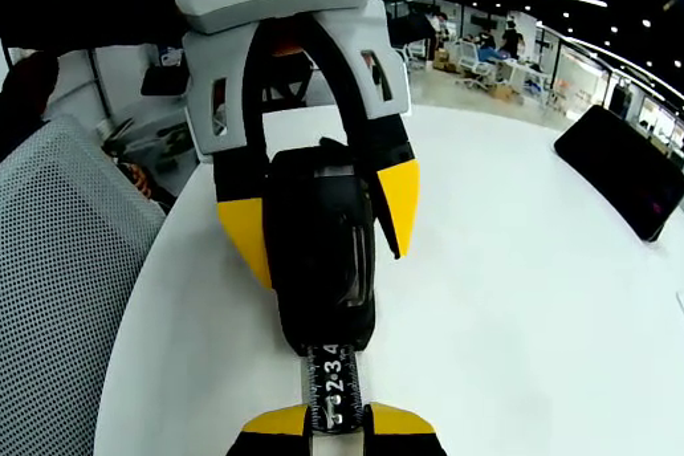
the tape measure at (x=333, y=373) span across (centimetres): 2
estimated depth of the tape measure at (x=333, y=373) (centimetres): 12
